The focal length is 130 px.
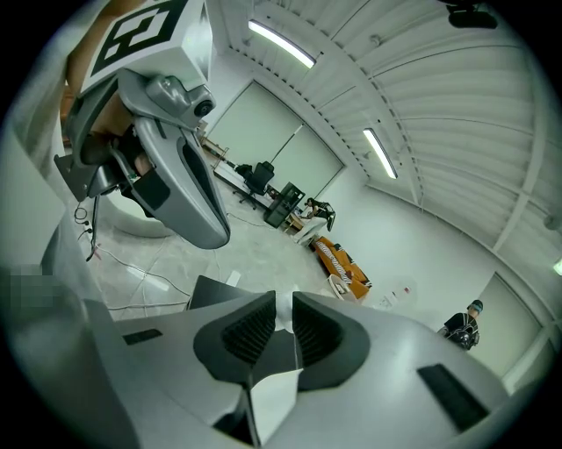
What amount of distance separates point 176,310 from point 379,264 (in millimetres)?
3538

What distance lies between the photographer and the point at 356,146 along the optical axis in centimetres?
297.0

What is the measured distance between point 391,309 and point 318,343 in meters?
2.843

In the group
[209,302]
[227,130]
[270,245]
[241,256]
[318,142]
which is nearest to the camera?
[209,302]

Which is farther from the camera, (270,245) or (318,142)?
(318,142)

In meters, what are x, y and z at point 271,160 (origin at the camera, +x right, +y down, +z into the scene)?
(-0.323, -1.843, 3.382)

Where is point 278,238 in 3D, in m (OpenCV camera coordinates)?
(-0.109, 0.240, 2.973)

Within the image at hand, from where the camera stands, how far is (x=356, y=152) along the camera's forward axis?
3.183m

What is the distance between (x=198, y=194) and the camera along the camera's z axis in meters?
0.077

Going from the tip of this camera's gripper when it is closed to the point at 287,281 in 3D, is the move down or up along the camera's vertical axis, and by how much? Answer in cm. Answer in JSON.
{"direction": "down", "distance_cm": 74.2}

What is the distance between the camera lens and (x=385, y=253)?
2.625m

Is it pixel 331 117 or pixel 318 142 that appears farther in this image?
pixel 318 142

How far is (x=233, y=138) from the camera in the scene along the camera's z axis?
297.7cm

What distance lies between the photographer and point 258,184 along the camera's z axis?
10.667 feet

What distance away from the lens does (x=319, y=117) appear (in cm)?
288.1

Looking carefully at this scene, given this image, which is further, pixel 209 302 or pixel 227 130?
pixel 227 130

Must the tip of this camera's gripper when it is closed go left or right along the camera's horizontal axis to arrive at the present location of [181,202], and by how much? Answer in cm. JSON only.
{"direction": "left", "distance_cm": 5.2}

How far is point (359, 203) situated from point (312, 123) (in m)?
2.795

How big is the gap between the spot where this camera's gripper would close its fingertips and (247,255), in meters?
1.730

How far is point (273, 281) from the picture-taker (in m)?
1.663

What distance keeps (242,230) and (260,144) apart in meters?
2.454

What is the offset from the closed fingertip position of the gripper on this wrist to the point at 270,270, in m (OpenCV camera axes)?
(-0.184, 0.553, 1.701)

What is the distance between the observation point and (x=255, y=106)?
2.674m

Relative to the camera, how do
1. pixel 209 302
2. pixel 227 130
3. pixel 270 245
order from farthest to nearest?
pixel 227 130 → pixel 270 245 → pixel 209 302

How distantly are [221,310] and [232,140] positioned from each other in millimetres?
3969

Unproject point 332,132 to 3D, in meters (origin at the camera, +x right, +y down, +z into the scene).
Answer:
(1.347, -2.626, 3.100)

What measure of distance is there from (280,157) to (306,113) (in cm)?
138.2
